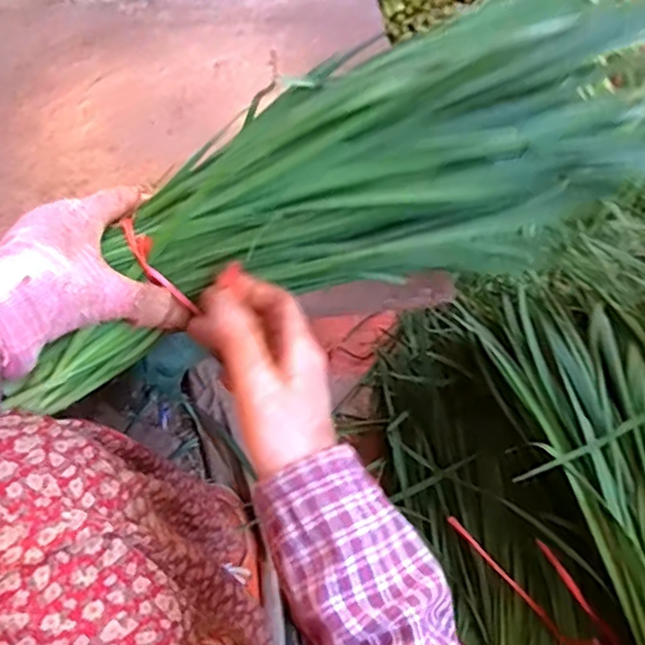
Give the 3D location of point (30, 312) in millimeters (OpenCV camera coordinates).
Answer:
(-156, -5, 358)

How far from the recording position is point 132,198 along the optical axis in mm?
437

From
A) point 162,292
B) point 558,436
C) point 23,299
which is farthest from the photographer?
point 558,436

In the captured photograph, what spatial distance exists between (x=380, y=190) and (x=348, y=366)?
533 millimetres

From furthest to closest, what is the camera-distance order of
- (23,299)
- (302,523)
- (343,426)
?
(343,426) → (23,299) → (302,523)

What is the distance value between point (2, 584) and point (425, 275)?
13.99 inches

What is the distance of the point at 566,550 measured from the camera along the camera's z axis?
0.64 meters

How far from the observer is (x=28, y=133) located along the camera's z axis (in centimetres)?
62.2

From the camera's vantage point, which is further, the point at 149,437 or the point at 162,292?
the point at 149,437

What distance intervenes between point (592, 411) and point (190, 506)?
1.130 feet

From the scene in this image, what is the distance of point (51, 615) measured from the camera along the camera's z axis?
1.147ft

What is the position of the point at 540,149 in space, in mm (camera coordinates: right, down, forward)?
(128, -102, 398)

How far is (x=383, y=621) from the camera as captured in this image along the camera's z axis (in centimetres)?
30.3

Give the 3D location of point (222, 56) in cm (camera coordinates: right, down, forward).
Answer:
(-10.3, -27.5, 69.5)

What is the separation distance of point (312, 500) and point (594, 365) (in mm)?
375

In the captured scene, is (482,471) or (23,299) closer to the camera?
(23,299)

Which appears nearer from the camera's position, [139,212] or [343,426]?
[139,212]

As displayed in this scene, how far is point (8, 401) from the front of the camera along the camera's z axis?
0.41 m

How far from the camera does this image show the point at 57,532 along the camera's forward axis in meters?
0.37

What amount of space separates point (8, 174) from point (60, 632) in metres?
0.41

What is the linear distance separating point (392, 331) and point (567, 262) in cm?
29.4

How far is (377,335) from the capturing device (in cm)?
93.0

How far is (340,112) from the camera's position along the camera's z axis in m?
0.39
